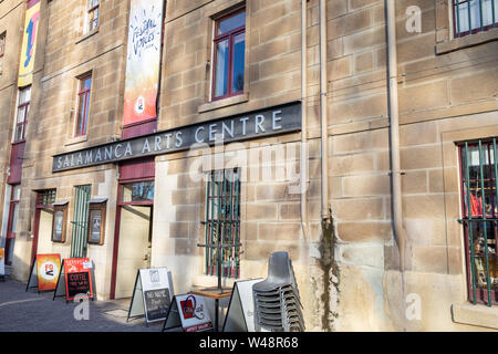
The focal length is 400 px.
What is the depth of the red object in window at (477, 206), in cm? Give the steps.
Edges: (473, 194), (474, 216)
Actual span ≈ 26.9 cm
Apparent span = √((474 − 473)² + (216 − 194)²) = 22 px
Distance from the camera = focal length × actual span ÷ apparent span = 400 × 26.9 ÷ 22 = 489.1 cm
